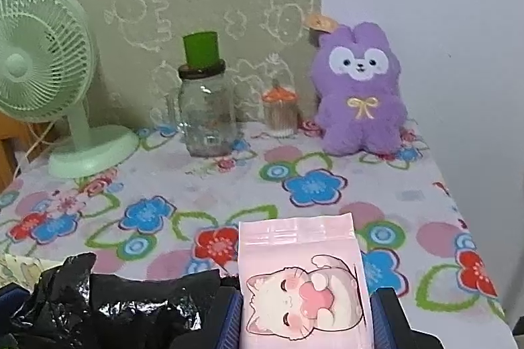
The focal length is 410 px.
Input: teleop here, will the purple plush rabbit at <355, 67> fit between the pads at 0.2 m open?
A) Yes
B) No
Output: A
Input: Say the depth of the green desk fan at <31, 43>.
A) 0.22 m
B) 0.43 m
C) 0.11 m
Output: B
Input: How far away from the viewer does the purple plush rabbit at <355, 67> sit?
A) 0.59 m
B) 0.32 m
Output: A
